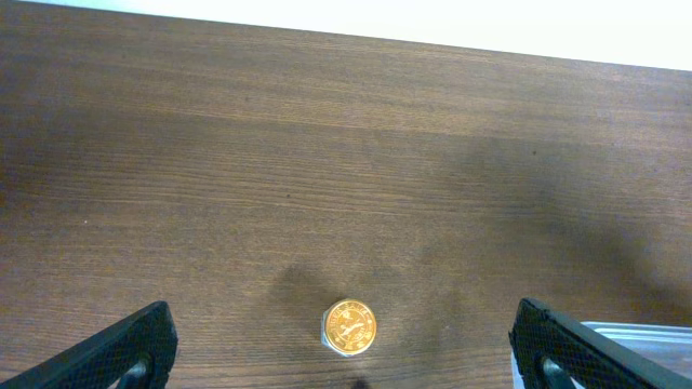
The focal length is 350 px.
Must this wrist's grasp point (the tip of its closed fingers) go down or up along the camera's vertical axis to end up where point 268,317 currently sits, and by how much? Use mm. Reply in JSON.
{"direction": "down", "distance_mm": 74}

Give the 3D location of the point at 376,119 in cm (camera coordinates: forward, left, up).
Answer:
(41.5, -3.4, 9.0)

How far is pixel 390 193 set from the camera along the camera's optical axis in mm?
376

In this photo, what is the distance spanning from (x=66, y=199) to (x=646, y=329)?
582mm

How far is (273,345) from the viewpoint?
0.300 metres

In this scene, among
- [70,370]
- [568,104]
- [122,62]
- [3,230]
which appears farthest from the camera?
[568,104]

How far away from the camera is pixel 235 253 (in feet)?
1.080

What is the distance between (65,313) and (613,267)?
52.8 cm

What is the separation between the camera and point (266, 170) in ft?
1.213

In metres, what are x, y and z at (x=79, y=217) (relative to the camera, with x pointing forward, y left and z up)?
(0.325, 0.251, -0.021)

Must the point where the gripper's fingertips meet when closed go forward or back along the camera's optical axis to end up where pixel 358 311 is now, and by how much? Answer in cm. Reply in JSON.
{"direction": "forward", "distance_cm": 17.5}

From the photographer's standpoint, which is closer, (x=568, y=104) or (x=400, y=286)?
(x=400, y=286)

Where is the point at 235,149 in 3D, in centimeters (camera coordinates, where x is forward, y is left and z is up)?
(37.5, 12.0, 4.9)

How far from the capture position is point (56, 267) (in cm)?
30.5

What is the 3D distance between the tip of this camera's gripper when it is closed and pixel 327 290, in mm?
237

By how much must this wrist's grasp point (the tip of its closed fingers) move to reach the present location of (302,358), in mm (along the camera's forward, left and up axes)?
(204, 38, -106)

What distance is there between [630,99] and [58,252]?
2.301 feet

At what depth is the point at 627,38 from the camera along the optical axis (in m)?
0.475

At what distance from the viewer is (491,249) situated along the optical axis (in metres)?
0.364

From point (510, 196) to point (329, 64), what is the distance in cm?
26.9

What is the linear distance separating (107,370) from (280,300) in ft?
0.835

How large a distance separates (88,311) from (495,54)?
0.554 m

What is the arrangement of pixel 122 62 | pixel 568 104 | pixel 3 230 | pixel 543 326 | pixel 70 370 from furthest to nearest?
1. pixel 568 104
2. pixel 122 62
3. pixel 3 230
4. pixel 543 326
5. pixel 70 370

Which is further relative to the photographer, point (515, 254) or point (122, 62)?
point (122, 62)

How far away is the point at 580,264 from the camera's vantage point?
369 millimetres

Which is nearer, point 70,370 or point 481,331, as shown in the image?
point 70,370

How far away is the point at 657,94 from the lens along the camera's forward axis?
19.54 inches
